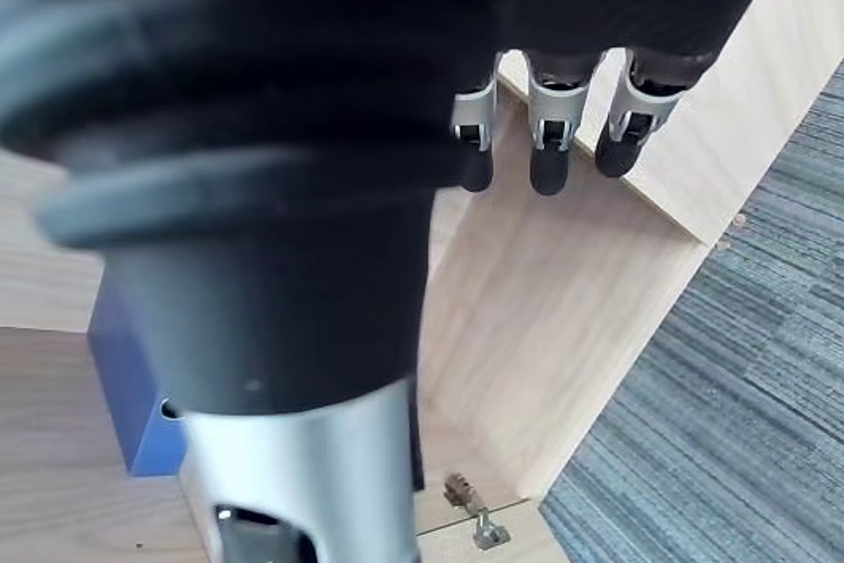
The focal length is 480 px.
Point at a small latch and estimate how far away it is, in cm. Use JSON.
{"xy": [489, 535], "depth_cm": 56.0}
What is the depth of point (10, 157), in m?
0.410
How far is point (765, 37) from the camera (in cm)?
41.9
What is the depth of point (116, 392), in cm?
42.6
